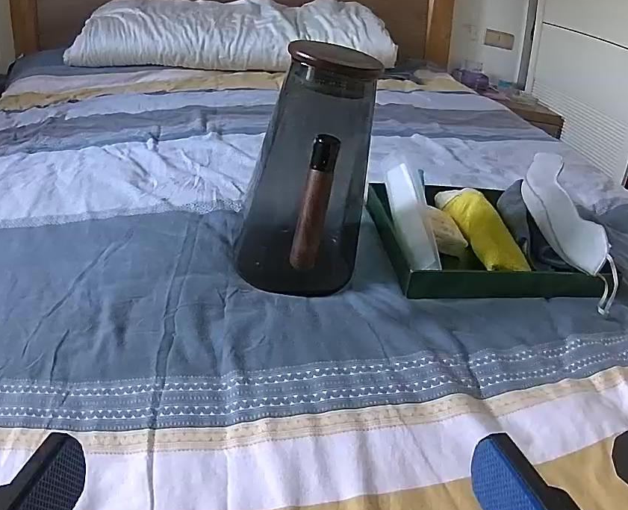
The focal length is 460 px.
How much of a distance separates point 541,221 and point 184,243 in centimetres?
44.7

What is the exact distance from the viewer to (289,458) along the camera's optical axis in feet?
1.00

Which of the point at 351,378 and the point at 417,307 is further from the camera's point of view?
the point at 417,307

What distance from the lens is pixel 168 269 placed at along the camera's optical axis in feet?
1.58

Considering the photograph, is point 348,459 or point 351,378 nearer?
point 348,459

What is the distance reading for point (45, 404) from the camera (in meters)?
0.32

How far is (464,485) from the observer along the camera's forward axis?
0.29 meters

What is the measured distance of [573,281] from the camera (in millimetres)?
486

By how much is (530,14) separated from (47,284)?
2.22 metres

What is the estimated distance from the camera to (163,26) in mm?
1283

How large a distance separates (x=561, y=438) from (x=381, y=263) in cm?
27.7

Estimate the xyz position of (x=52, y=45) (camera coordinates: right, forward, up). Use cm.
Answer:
(-101.1, 150.8, 88.0)

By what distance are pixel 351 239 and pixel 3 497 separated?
1.389 feet

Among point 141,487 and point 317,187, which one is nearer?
point 141,487

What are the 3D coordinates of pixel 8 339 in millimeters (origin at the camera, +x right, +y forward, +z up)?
(-295, 373, -74)

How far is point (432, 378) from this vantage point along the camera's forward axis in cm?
37.3

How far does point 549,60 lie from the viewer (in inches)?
69.77
